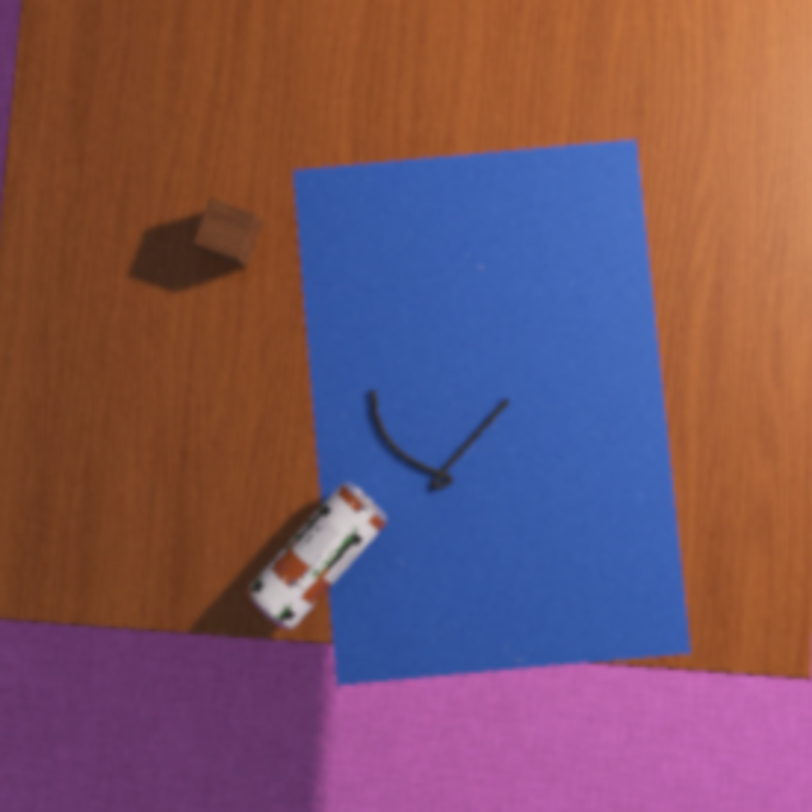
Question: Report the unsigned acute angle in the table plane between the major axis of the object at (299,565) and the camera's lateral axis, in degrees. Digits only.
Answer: 48

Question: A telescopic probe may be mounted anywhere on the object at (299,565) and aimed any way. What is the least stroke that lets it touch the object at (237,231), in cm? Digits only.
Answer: 21.9

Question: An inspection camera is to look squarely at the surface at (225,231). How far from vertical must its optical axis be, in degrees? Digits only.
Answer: 0

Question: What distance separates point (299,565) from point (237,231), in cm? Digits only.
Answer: 30.3

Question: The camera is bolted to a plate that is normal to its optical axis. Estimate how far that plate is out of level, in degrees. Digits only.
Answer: 4

